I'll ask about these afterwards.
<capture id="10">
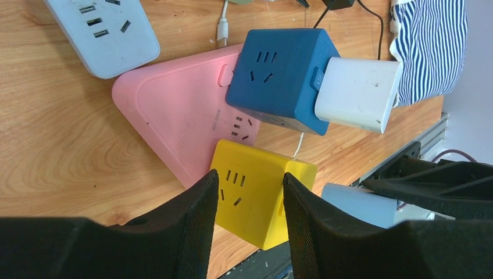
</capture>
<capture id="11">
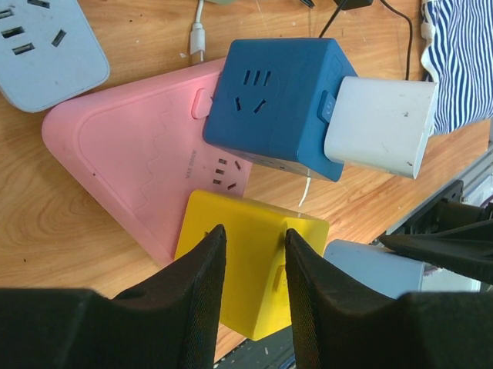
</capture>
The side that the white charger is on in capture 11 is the right.
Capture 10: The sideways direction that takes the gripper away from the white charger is left.
